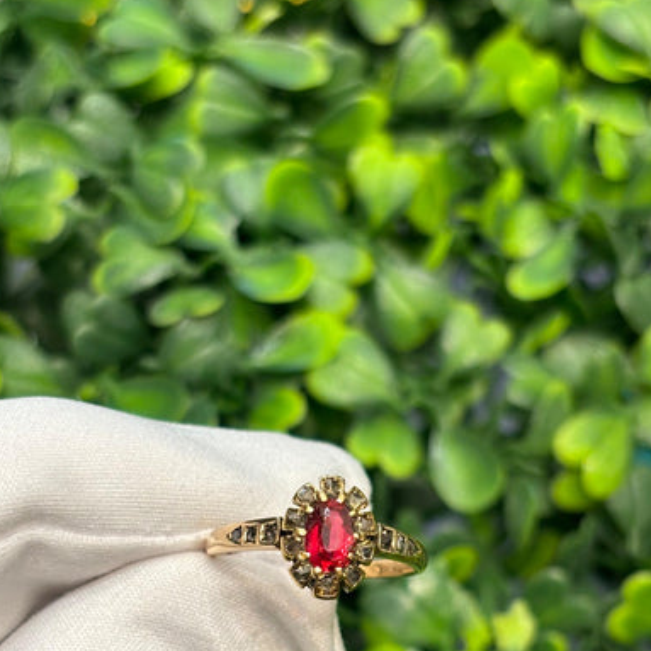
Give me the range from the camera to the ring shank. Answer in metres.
0.163

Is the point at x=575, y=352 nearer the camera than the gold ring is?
no

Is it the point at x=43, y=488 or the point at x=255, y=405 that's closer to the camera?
point at x=43, y=488

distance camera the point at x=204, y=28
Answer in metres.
0.202

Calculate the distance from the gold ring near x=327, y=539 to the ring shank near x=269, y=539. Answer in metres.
0.005

